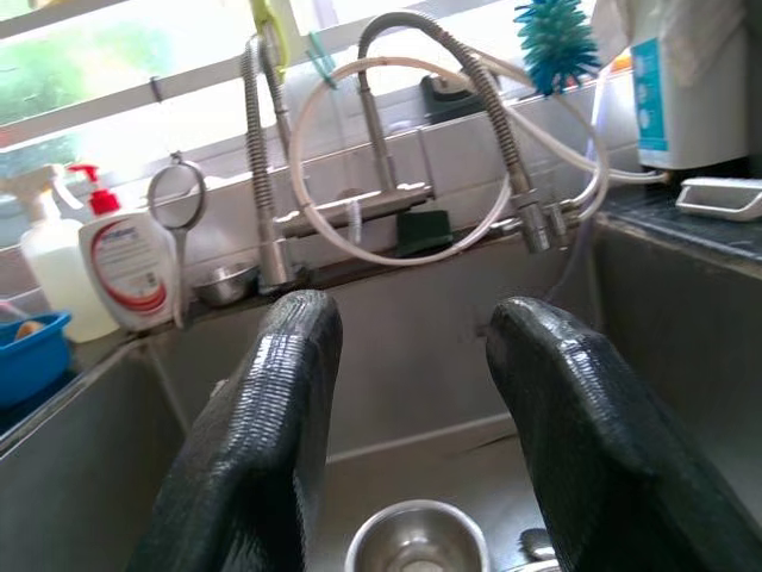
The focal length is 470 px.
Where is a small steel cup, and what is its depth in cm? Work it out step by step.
Position in the image: (417, 543)
Edge pixels: (355, 535), (483, 535)
Size in the image = 483 - 355 = 128 px
Actual size ≈ 11.1 cm
Distance = focal length · actual size / size in the image = 470 · 11.1 / 128 = 40.8 cm
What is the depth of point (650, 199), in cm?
45.8
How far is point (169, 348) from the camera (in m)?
0.525
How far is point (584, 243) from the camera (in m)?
0.497
